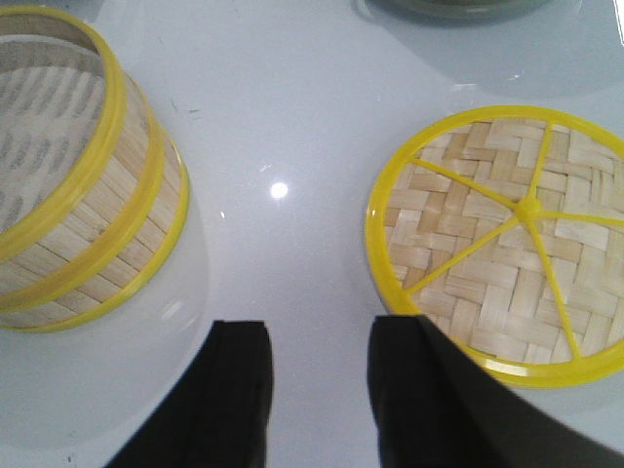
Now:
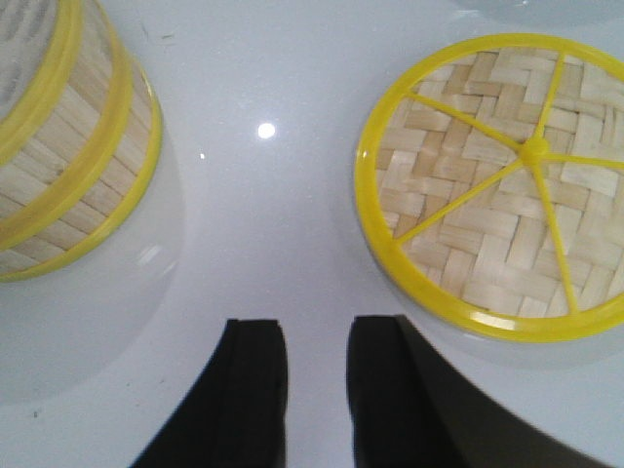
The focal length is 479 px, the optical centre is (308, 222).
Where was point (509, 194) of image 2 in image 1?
[508, 248]
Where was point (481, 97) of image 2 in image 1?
[477, 162]
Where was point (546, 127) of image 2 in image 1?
[538, 187]
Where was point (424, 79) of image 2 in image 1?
[426, 146]
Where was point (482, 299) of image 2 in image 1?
[489, 346]
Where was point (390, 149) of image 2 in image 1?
[397, 208]
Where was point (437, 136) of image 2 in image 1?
[439, 197]
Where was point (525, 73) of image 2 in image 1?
[516, 140]
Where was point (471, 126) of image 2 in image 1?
[470, 187]
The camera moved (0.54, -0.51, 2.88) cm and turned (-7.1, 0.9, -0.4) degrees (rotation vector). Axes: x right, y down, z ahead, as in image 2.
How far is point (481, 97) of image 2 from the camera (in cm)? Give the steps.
In image 1: (477, 162)
Lens distortion: small
Corrected for the turn = (477, 162) rotated by (7.1, -0.9, 0.4) degrees = (473, 102)
Shift in x = 473 − 481 = -8 px, too small to triangulate
Depth by eye ≈ 33.2 cm
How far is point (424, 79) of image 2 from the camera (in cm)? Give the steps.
In image 1: (426, 146)
Lens distortion: small
Corrected for the turn = (426, 146) rotated by (7.1, -0.9, 0.4) degrees = (422, 85)
Shift in y = 85 − 79 = 6 px, too small to triangulate
Depth by eye ≈ 35.2 cm
